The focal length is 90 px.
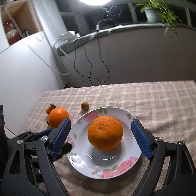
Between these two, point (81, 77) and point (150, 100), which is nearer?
point (150, 100)

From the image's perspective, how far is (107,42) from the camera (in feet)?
1.59

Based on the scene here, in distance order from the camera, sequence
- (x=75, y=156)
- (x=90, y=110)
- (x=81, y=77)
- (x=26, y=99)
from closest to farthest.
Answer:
1. (x=75, y=156)
2. (x=90, y=110)
3. (x=26, y=99)
4. (x=81, y=77)

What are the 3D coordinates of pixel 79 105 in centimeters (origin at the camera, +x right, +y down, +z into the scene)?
(-7.1, 2.9, 34.0)

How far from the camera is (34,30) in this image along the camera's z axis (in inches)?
17.93

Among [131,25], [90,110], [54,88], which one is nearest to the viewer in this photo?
[90,110]

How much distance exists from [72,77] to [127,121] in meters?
0.65

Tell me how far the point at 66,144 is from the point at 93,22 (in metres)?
1.44

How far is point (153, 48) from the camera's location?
423 mm

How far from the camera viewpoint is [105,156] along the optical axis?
0.18m

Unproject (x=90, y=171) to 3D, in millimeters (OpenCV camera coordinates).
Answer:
(-15, 146, 141)

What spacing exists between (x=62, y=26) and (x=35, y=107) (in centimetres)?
76.7

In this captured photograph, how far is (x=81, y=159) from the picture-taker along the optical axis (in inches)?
6.89

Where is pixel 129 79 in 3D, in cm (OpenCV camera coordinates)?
(22.6, -13.1, 63.1)

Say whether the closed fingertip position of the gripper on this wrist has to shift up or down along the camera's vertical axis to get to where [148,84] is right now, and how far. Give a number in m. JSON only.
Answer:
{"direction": "up", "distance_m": 0.080}

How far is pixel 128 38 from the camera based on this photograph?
431 mm

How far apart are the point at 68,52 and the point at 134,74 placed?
19.04 inches

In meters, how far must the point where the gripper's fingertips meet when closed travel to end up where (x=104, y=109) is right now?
0.12

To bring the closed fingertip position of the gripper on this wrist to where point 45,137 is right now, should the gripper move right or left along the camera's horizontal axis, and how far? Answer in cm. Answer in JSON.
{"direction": "left", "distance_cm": 5.5}

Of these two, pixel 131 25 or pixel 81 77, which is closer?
pixel 131 25

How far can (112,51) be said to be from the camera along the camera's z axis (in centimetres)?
52.0

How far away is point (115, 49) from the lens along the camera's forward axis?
1.656 ft

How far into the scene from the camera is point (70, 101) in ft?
1.24

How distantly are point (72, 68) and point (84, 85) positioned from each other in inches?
6.86

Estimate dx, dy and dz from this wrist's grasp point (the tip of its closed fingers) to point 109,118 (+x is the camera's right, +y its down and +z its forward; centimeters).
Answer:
(1.8, 1.0, 5.6)

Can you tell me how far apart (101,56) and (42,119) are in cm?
49.6

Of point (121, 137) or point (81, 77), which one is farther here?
point (81, 77)
